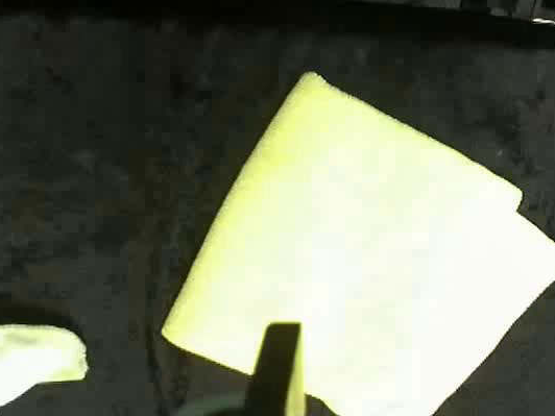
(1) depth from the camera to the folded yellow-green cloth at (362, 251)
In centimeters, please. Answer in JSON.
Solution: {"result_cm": 42.3}
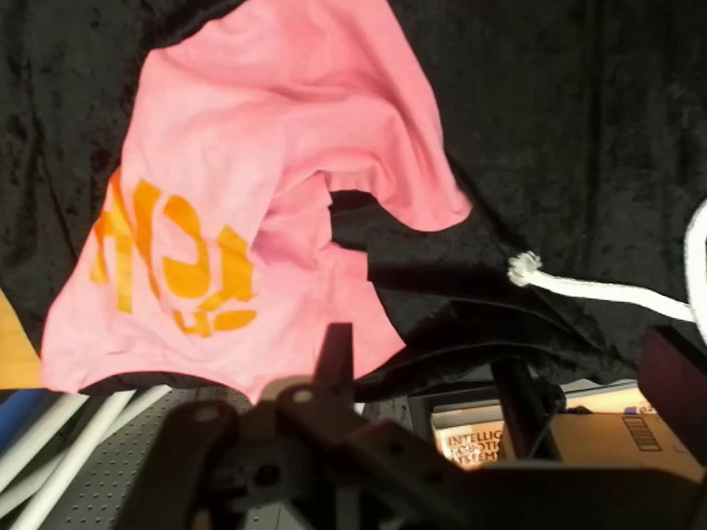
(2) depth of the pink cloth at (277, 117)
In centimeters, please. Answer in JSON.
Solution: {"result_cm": 30.1}
